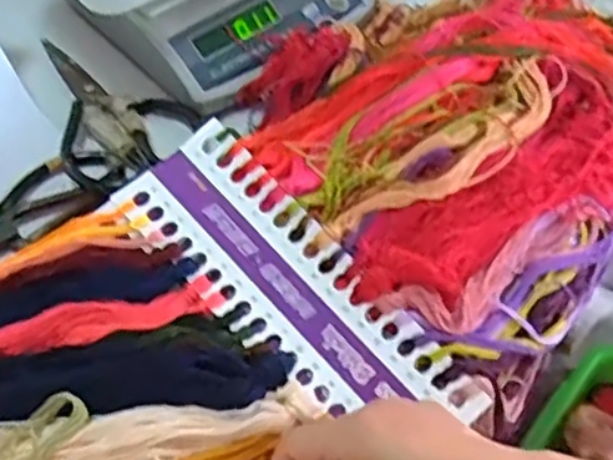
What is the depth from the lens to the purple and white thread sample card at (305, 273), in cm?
46.8
